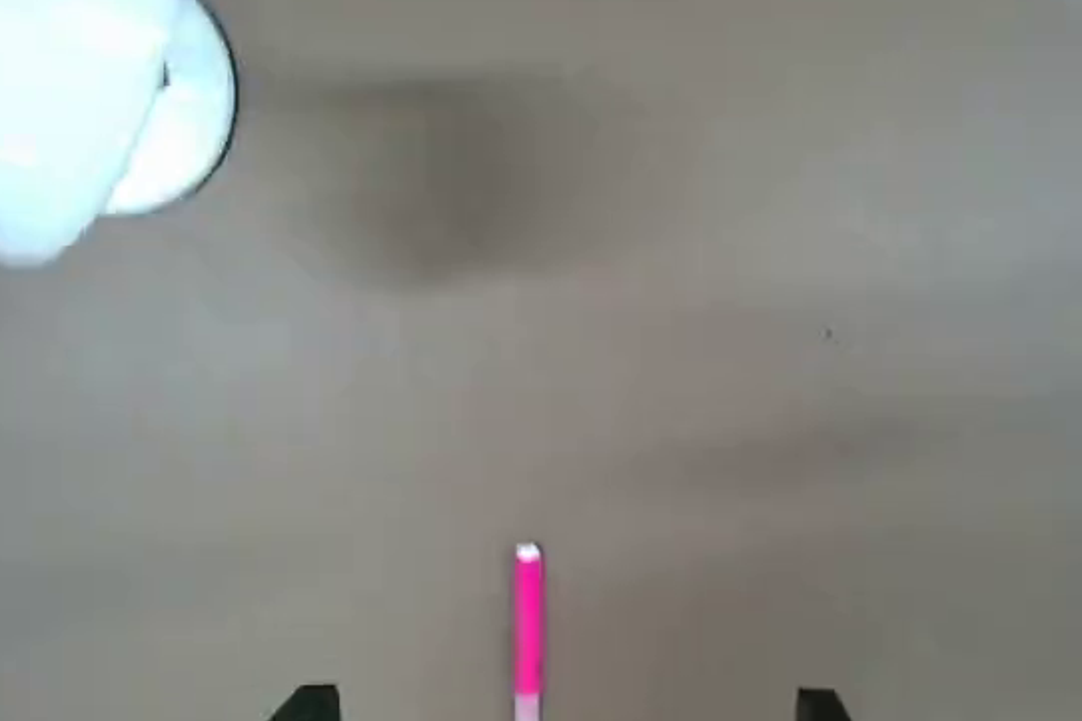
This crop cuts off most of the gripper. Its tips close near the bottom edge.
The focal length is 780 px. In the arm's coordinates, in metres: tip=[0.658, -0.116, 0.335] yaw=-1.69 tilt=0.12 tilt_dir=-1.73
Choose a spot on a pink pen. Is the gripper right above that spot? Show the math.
Pink pen: at (528, 640)
Going straight down, the gripper lands at: (548, 460)
Error right in the picture ≈ -0.014 m
Error up in the picture ≈ -0.116 m
Picture right, in the arm's axes = (cos(yaw), sin(yaw)) = (cos(-1.69), sin(-1.69)) = (-0.119, -0.993)
Picture up, in the arm's axes = (-sin(yaw), cos(yaw)) = (0.993, -0.119)
Move = error right · picture right + error up · picture up = -0.014 · (-0.119, -0.993) + (-0.116) · (0.993, -0.119) = (-0.114, 0.028) m
New position = tip + move = (0.658, -0.116) + (-0.114, 0.028) = (0.544, -0.088) m
Distance to move = √((-0.114)² + 0.028²) = 0.117 m
Lined up (within 0.02 m)? 0.117 ≥ 0.02, so no
